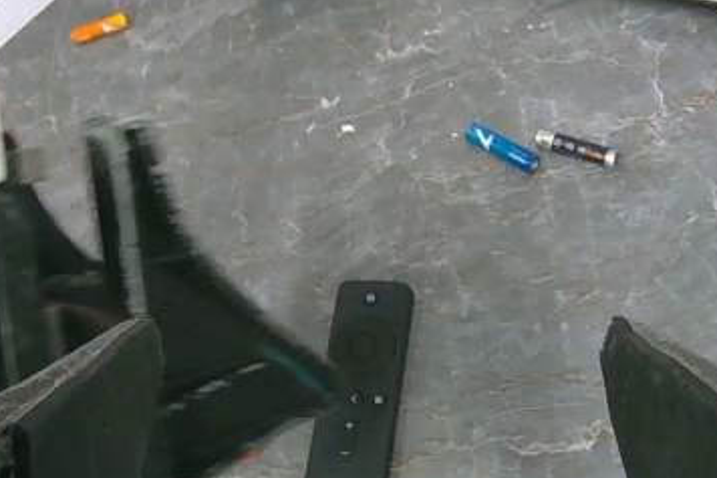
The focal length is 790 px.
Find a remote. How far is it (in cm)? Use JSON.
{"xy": [349, 458], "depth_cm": 35.8}
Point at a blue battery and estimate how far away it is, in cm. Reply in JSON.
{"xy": [524, 160], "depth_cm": 39.9}
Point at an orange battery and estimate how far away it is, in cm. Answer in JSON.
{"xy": [117, 21], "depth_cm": 54.3}
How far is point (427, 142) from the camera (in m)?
0.43
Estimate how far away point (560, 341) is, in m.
0.36
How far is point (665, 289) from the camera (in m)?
0.36
